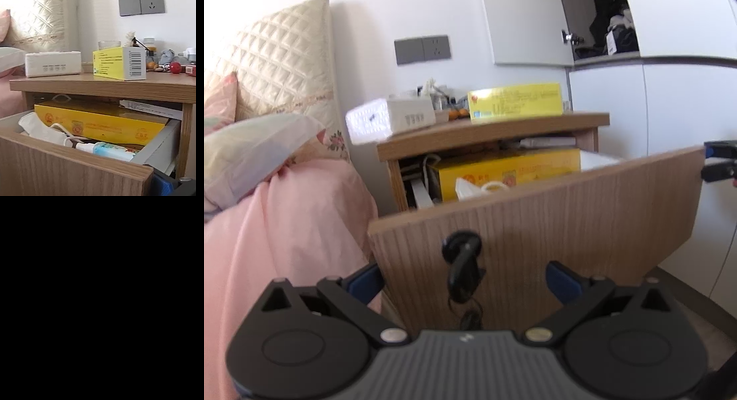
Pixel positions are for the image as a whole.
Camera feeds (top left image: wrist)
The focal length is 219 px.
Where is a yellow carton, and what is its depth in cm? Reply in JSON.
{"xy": [119, 62], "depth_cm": 33.7}
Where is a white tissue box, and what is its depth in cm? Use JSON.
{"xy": [54, 64], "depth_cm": 52.3}
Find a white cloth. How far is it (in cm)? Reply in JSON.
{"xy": [38, 125], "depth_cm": 42.7}
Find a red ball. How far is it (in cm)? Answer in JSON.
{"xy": [175, 67], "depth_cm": 47.6}
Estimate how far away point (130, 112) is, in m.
0.38
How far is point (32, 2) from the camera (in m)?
0.82
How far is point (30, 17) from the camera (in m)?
0.84
